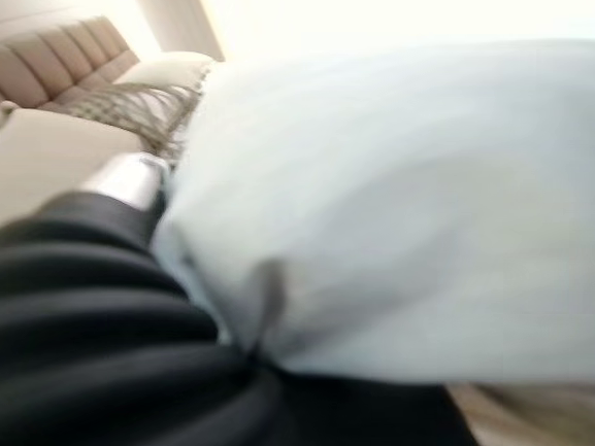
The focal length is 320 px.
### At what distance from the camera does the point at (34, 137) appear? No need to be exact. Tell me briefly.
Somewhere near 29 inches.

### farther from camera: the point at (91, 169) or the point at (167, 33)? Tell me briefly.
The point at (167, 33), I'd say.

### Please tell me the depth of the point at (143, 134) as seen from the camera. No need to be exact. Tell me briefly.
I'd say 36 inches.

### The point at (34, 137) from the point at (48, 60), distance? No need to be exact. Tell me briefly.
My estimate is 23 inches.

